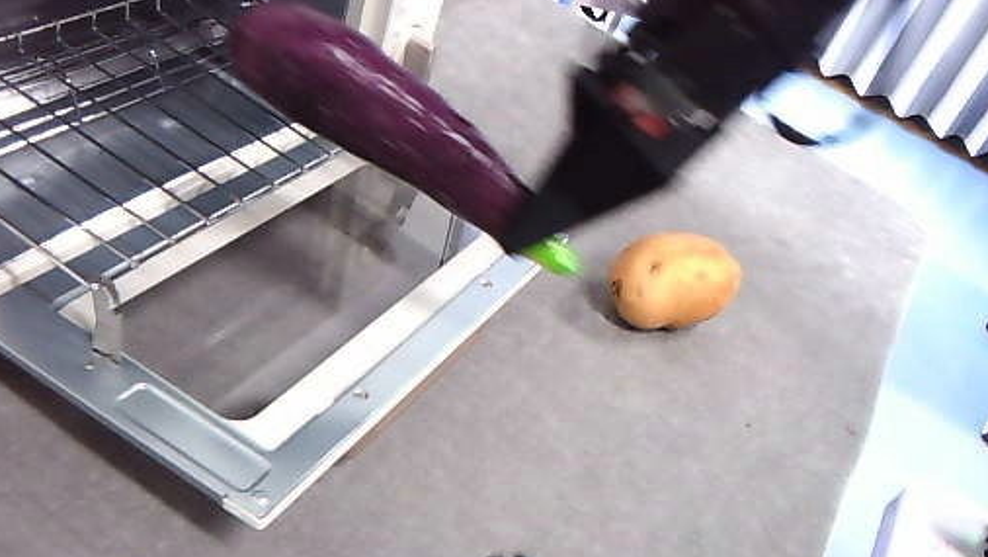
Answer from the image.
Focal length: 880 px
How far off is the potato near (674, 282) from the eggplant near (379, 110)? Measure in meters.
About 0.270 m.
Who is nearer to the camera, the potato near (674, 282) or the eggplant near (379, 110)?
The eggplant is in front.
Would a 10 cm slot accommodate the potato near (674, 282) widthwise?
yes
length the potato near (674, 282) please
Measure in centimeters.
I'd put the potato near (674, 282) at 8.9 cm.
